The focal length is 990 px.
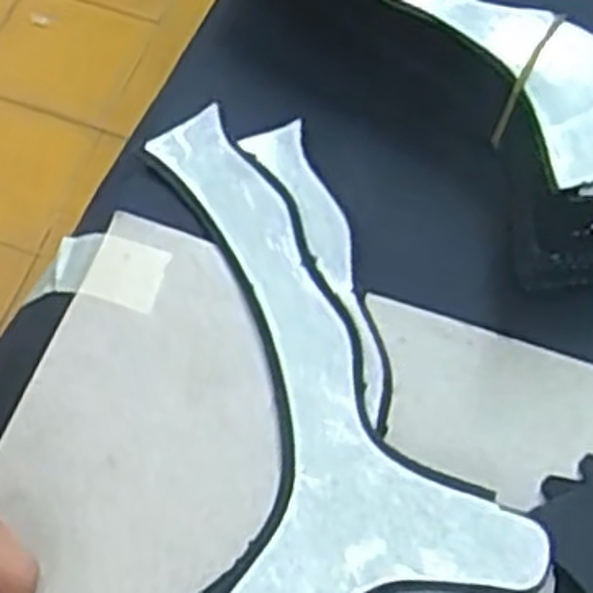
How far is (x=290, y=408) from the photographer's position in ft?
1.00

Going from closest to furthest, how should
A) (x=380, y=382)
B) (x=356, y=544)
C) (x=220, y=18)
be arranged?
(x=356, y=544)
(x=380, y=382)
(x=220, y=18)

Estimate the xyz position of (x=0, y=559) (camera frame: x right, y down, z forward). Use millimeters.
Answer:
(-76, 67, 251)

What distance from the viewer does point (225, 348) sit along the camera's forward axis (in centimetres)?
31.3

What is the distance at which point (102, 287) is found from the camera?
12.57 inches

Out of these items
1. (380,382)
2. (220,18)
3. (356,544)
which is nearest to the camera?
(356,544)

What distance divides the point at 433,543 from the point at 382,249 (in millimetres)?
101

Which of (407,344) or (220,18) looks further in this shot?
(220,18)

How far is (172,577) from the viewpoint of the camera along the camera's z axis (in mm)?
276

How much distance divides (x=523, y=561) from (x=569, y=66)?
15.6 cm

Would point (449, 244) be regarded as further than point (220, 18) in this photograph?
No

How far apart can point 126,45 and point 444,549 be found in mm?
1153

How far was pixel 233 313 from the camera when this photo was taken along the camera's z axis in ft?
1.05

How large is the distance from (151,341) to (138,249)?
1.36 inches

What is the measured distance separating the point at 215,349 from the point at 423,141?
111 mm

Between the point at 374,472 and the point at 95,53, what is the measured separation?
112.8 cm

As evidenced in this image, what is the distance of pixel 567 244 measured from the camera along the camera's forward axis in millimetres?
320

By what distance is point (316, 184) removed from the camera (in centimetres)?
34.1

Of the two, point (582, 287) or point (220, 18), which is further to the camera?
point (220, 18)

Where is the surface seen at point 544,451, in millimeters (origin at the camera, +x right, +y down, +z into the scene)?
(74, 46, 306)

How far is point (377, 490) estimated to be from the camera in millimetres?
292

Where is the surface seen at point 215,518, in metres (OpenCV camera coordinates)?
(-0.024, 0.064, 0.286)

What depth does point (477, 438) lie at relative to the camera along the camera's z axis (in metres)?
0.31
